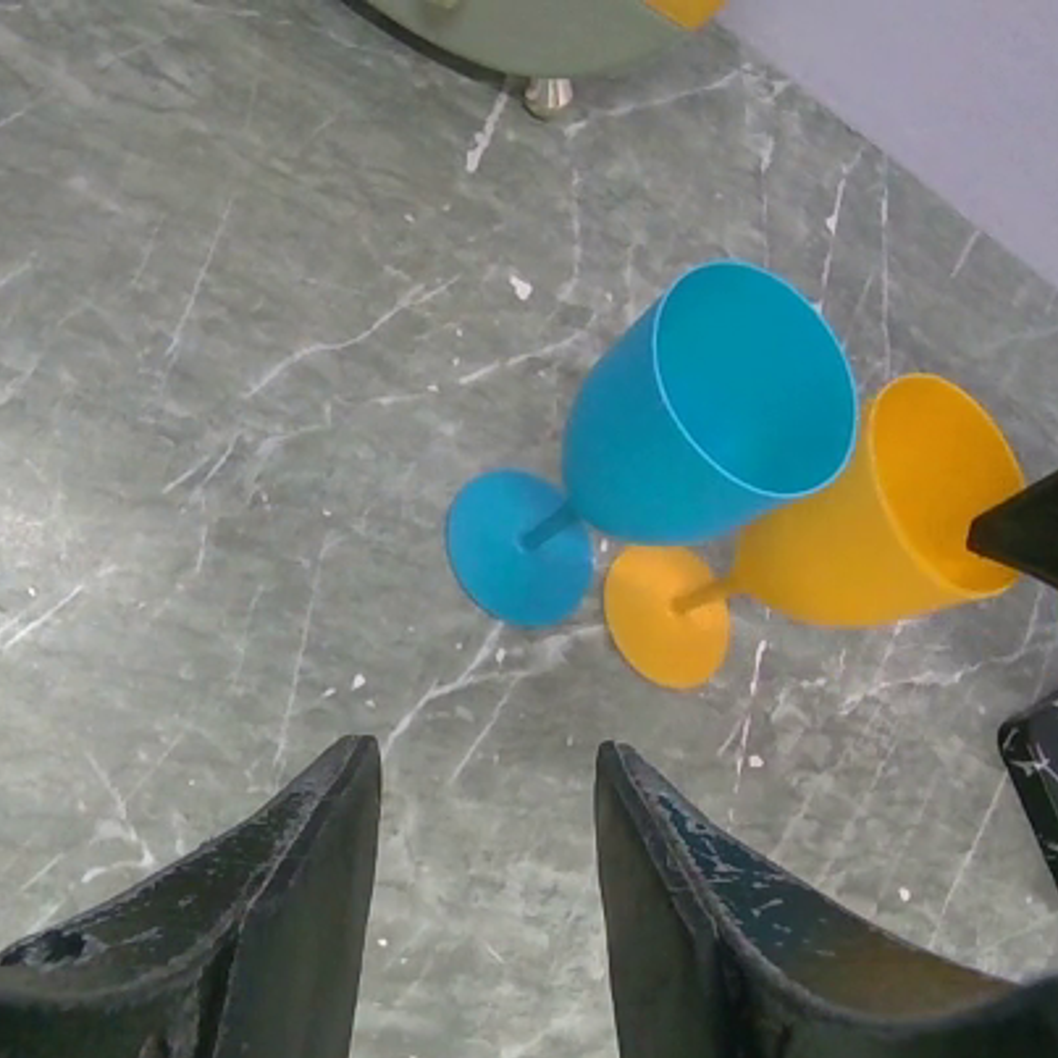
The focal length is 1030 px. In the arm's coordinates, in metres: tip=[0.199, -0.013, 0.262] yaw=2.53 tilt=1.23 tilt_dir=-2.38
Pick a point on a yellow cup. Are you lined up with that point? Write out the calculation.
Yellow cup: pixel (862, 552)
Going straight down, the gripper lands at: (166, 881)
Offset right in the image ≈ 0.190 m
Offset up in the image ≈ 0.107 m
Image right, in the arm's axes = (cos(yaw), sin(yaw)) = (cos(2.53), sin(2.53)) = (-0.819, 0.574)
Image up, in the arm's axes = (-sin(yaw), cos(yaw)) = (-0.574, -0.819)
Move = offset right * image right + offset up * image up = 0.190 * (-0.819, 0.574) + 0.107 * (-0.574, -0.819) = (-0.217, 0.021) m
Target = tip + move = (0.199, -0.013) + (-0.217, 0.021) = (-0.018, 0.008) m
Length of the move = sqrt((-0.217)^2 + 0.021^2) = 0.218 m
Lined up (within 0.02 m)? 0.218 >= 0.02, so no
